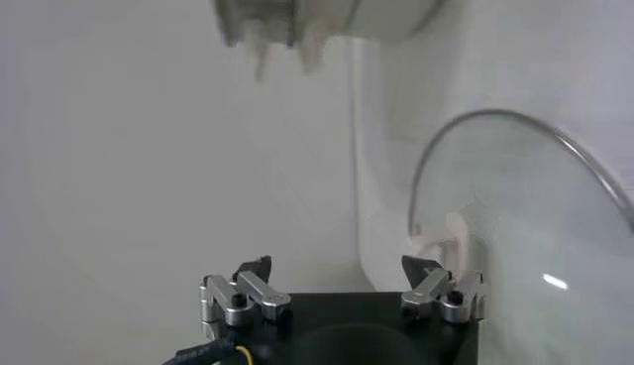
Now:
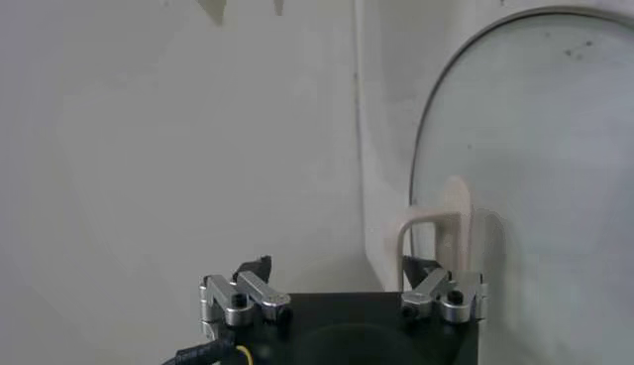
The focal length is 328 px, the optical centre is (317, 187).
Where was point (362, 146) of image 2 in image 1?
[359, 172]
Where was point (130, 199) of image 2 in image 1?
[146, 221]
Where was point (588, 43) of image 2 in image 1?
[541, 141]
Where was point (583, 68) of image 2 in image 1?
[538, 155]
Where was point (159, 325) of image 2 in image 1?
[170, 339]
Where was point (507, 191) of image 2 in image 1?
[491, 226]
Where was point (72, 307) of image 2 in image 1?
[85, 324]
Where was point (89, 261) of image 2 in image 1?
[104, 279]
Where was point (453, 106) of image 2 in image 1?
[448, 158]
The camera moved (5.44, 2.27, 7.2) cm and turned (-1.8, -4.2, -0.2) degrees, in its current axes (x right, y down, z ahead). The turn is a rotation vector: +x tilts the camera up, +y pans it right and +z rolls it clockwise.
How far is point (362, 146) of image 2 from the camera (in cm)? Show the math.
Same point in image 1: (359, 172)
Lens distortion: small
Without the rotation = (359, 172) rotated by (1.8, 4.2, 0.2) degrees = (384, 162)
Parallax in x = 384 - 362 = 22 px
Pixels from centre = 384 - 317 = 67 px
Depth = (focal length × move right - pixels from centre × move ahead) / parallax = (328 × 5.44 - 67 × 7.2) / 22 = (1784.32 - 482.4) / 22 = 1301.92 / 22 = 59.2 cm
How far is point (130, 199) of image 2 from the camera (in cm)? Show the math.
Same point in image 1: (146, 221)
Lens distortion: small
Without the rotation = (146, 221) rotated by (1.8, 4.2, 0.2) degrees = (176, 209)
Parallax in x = 176 - 130 = 46 px
Pixels from centre = 176 - 317 = -141 px
Depth = (focal length × move right - pixels from centre × move ahead) / parallax = (328 × 5.44 - (-141) × 7.2) / 46 = (1784.32 - (-1015.2)) / 46 = 2799.52 / 46 = 60.9 cm
